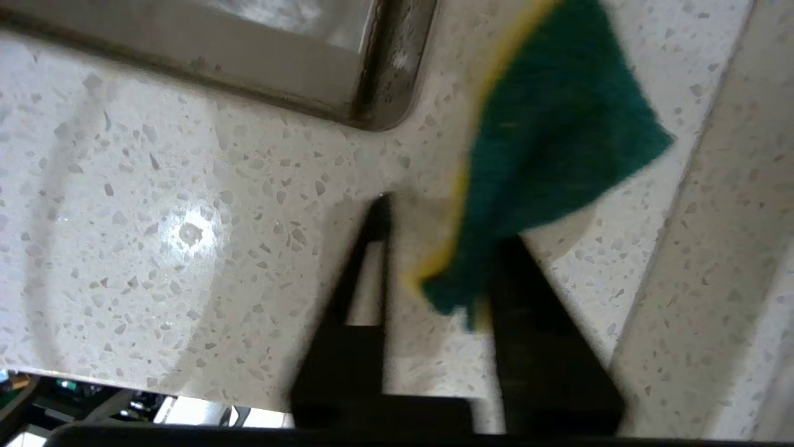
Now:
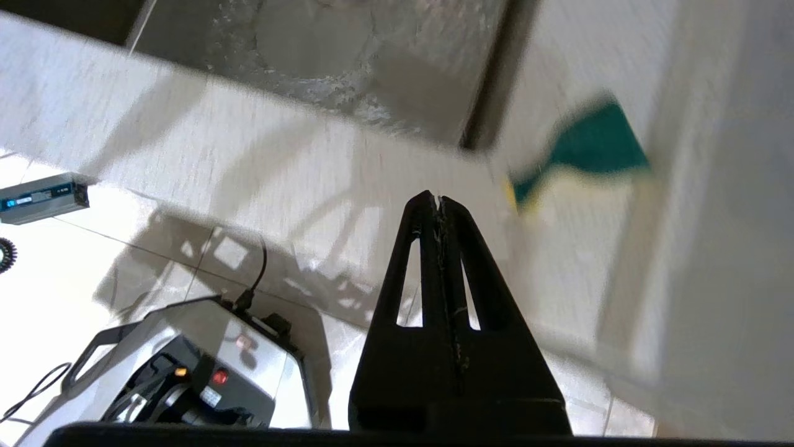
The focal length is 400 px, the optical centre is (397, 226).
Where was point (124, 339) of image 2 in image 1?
out of view
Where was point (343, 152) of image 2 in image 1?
[33, 144]
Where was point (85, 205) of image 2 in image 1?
out of view
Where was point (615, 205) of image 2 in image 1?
[629, 226]
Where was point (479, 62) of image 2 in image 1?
out of view
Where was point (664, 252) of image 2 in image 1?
[728, 360]
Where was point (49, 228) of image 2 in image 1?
out of view
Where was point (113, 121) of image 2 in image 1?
out of view
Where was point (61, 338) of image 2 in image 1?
out of view
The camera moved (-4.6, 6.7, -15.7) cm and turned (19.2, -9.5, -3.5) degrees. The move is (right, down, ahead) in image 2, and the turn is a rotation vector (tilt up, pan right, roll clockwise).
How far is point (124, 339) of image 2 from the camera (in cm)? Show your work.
In image 1: out of view, so can't triangulate
Depth ≈ 92.6 cm
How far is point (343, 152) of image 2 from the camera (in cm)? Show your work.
In image 1: (33, 144)
Lens distortion: small
Corrected for the turn = (33, 144) rotated by (-19.2, 9.5, 3.5) degrees = (145, 264)
Shift in x = 145 − 343 = -198 px
Pixels from centre = 145 − 397 = -252 px
Depth = (focal length × move right − pixels from centre × move ahead) / shift = (400 × (-4.6) − (-252) × (-15.7)) / (-198) = (-1840 − 3956.4) / (-198) = -5796.4 / (-198) = 29.3 cm
